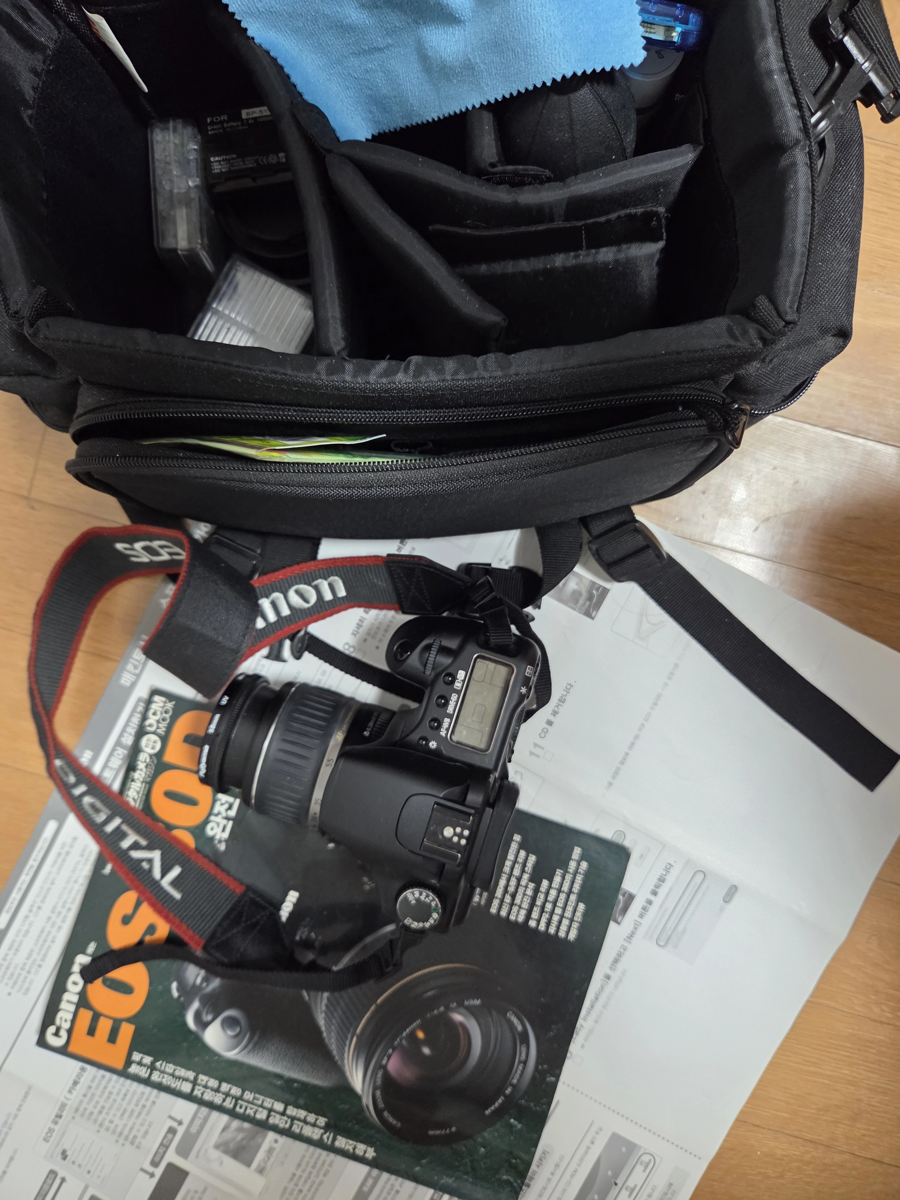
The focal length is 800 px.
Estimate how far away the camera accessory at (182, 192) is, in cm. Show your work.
Endpoints: (163, 120), (200, 285)
Actual size ≈ 7.9 cm
Apparent size = √((200 − 163)² + (285 − 120)²) = 169 px
Depth = focal length × actual size / apparent size = 800 × 7.9 / 169 = 37.4 cm
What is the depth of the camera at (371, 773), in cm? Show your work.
Endpoints: (198, 773), (506, 773)
Actual size ≈ 15.0 cm
Apparent size = 506 − 198 = 308 px
Depth = focal length × actual size / apparent size = 800 × 15.0 / 308 = 39.0 cm
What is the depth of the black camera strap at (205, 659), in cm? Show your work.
Endpoints: (199, 542), (202, 963)
Actual size ≈ 21.6 cm
Apparent size = √((202 − 199)² + (963 − 542)²) = 421 px
Depth = focal length × actual size / apparent size = 800 × 21.6 / 421 = 41.0 cm
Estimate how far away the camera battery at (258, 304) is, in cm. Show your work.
Endpoints: (208, 295), (303, 347)
Actual size ≈ 5.0 cm
Apparent size = √((303 − 208)² + (347 − 295)²) = 108 px
Depth = focal length × actual size / apparent size = 800 × 5.0 / 108 = 37.0 cm
